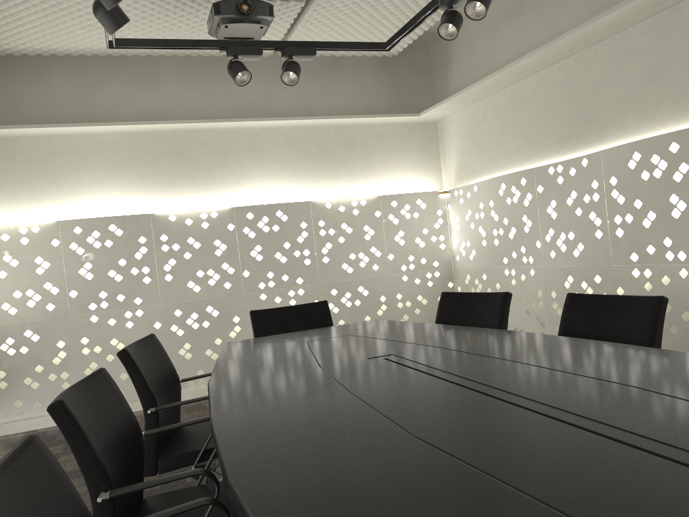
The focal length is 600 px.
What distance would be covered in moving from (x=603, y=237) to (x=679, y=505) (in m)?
2.90

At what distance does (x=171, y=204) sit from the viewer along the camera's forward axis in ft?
14.6

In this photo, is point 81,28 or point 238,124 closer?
point 81,28

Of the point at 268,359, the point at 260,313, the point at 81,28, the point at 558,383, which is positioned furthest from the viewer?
the point at 81,28

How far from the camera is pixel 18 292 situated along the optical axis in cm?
409

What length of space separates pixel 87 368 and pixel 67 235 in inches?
37.5

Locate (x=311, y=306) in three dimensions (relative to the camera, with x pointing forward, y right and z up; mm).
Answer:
(3108, -170, -251)

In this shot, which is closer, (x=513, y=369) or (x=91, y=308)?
(x=513, y=369)

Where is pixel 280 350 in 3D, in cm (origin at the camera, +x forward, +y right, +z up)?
(228, -25, -35)

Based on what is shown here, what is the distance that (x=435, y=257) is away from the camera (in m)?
5.02

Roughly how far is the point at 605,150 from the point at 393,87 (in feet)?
7.18

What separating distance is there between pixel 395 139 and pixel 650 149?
93.2 inches

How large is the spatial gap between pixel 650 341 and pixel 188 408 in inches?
128

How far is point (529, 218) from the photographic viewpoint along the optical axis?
13.2 feet

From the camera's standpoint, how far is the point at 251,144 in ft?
15.2

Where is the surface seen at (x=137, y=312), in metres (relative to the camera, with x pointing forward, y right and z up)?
(4.35, -1.51, -0.39)

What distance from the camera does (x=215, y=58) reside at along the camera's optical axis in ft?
15.0

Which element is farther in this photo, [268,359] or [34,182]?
[34,182]

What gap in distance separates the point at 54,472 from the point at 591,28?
3177 millimetres

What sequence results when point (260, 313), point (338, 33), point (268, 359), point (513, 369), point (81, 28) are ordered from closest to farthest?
point (513, 369) < point (268, 359) < point (260, 313) < point (81, 28) < point (338, 33)

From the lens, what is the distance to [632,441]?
0.98 metres

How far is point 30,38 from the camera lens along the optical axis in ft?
11.9

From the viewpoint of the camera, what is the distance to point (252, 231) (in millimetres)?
4636
